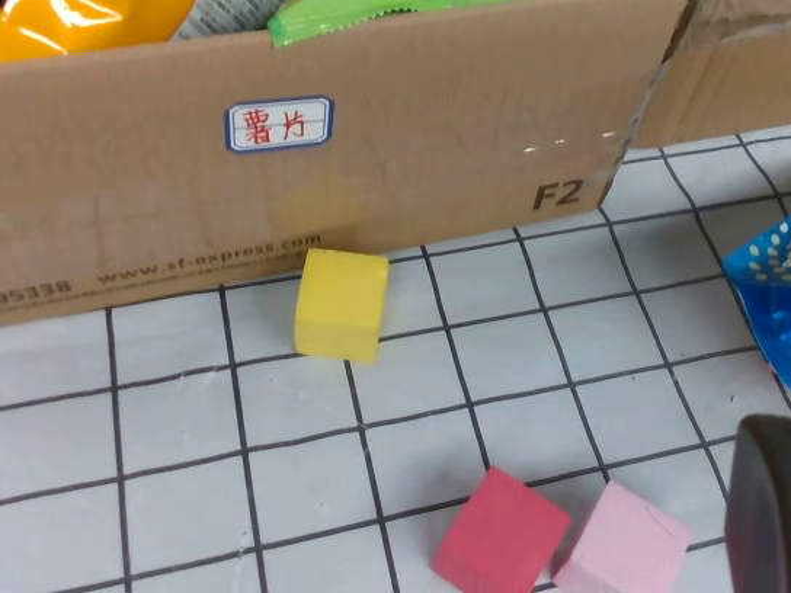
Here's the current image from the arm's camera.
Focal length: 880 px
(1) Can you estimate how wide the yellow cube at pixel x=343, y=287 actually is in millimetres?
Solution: 35 mm
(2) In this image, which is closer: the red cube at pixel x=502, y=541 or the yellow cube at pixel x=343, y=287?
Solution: The red cube
